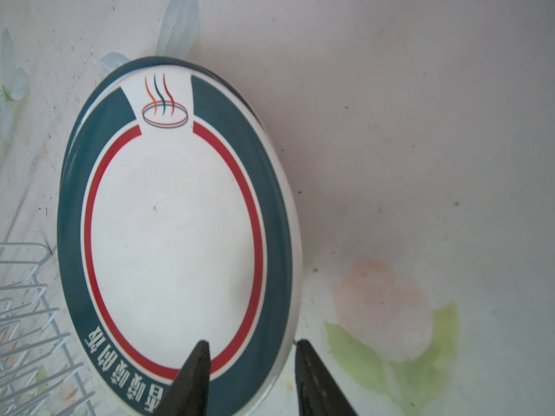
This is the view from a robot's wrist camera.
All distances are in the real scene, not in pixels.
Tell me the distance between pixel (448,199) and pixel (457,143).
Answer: About 0.8 inches
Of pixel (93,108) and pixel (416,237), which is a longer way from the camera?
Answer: Pixel (93,108)
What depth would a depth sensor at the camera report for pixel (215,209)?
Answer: About 4.7 inches
